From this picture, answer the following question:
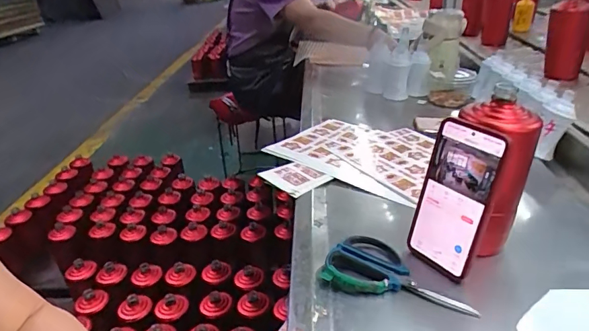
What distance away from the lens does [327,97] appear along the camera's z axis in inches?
43.44

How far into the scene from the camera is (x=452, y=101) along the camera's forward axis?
3.383ft

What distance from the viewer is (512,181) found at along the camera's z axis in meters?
0.48

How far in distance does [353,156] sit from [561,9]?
0.74m

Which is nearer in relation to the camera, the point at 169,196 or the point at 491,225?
the point at 491,225

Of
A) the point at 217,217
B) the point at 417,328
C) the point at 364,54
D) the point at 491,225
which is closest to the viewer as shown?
the point at 417,328

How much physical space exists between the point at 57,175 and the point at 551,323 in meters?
1.73

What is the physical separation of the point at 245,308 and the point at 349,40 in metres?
0.81

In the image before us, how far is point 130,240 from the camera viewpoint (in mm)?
1317

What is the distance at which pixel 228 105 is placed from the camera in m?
1.67

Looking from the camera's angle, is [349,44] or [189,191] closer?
[349,44]

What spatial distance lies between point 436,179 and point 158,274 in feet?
2.90

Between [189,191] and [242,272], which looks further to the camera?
[189,191]

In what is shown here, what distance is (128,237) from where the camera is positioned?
1321 millimetres

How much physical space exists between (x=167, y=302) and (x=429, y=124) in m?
0.72

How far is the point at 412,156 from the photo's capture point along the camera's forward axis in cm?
76.4

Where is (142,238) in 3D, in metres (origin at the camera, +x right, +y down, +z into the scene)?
(-0.458, 0.221, 1.320)

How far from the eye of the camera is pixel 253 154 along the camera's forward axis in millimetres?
2204

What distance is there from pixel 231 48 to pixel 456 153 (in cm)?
122.7

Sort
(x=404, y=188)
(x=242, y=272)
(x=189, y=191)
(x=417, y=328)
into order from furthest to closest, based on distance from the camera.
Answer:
(x=189, y=191) > (x=242, y=272) > (x=404, y=188) > (x=417, y=328)

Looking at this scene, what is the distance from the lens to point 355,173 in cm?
70.2

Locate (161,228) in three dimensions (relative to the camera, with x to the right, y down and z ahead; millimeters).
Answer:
(-394, 187, 1296)

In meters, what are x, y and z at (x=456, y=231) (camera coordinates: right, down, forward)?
(0.177, 0.072, 0.479)
